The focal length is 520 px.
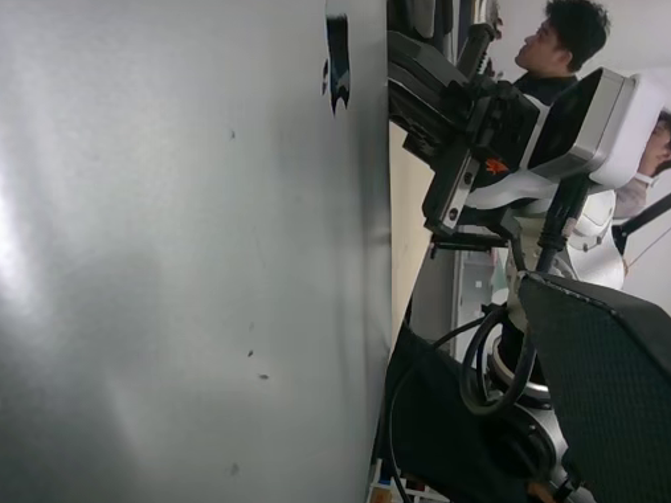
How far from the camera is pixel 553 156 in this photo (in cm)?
21.2

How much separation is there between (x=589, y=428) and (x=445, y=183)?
0.581ft

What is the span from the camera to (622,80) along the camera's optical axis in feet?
0.638

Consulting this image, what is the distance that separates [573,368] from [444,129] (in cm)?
18.5

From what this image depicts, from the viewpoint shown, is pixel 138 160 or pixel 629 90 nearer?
pixel 138 160

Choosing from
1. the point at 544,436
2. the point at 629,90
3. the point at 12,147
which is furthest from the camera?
the point at 544,436

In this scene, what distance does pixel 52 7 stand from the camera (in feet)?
0.232

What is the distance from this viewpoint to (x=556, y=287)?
0.292 feet

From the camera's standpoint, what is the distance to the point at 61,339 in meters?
0.075

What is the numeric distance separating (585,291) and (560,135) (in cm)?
14.6

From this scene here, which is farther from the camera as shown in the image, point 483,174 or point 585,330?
point 483,174

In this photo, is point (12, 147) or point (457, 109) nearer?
point (12, 147)

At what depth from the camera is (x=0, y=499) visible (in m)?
0.068

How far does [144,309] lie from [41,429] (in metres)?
0.025

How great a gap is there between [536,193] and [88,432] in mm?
222

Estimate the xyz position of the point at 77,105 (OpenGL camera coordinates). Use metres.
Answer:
(-0.039, 0.022, -0.076)

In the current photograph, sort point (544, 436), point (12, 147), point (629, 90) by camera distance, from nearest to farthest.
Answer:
point (12, 147) → point (629, 90) → point (544, 436)

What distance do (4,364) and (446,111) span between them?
21.9 cm

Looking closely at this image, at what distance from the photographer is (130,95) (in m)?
0.085

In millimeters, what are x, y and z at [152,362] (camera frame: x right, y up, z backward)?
(-33, -20, -93)

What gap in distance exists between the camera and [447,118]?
24.7cm

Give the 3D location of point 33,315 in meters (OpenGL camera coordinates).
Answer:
(-0.042, -0.009, -0.071)

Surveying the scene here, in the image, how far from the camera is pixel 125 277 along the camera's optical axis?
8.6cm
